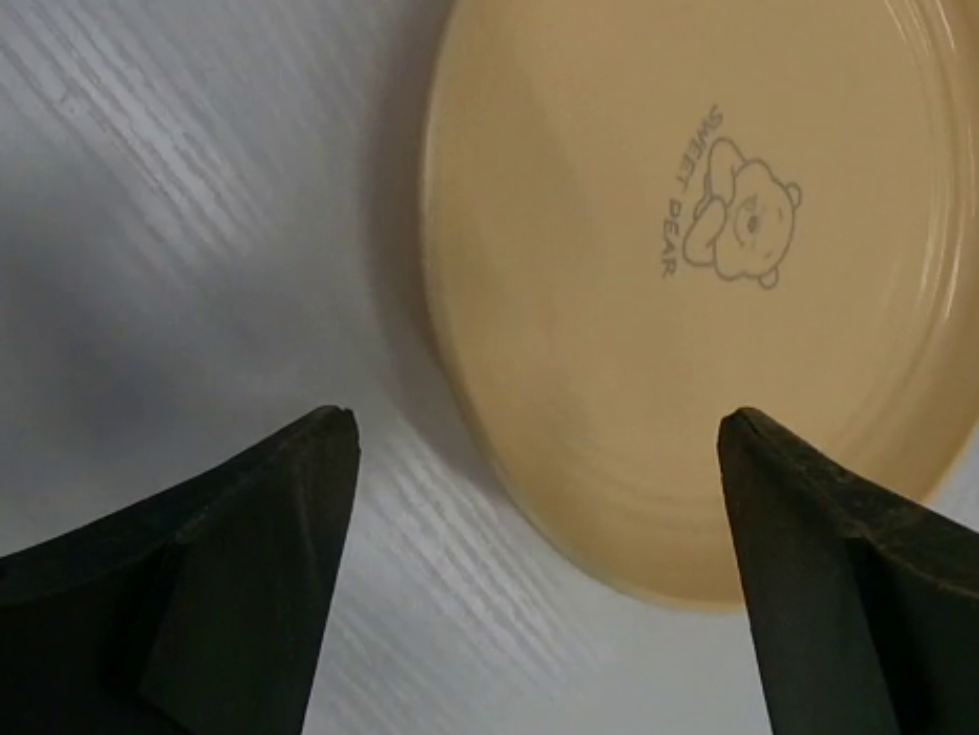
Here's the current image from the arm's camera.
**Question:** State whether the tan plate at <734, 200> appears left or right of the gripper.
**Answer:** Right, I think.

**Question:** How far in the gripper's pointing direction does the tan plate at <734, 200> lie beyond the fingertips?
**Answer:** About 8.3cm along the axis.

